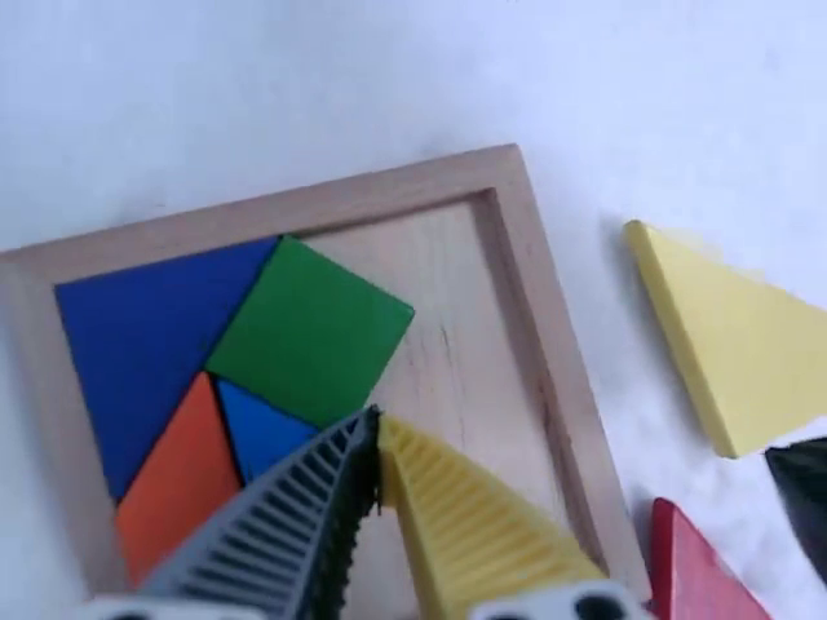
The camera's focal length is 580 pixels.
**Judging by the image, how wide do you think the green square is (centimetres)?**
Something like 3.5 centimetres.

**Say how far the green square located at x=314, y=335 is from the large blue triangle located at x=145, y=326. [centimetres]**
Approximately 3.6 centimetres.

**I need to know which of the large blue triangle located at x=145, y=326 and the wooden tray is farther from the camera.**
The wooden tray lies farther out.

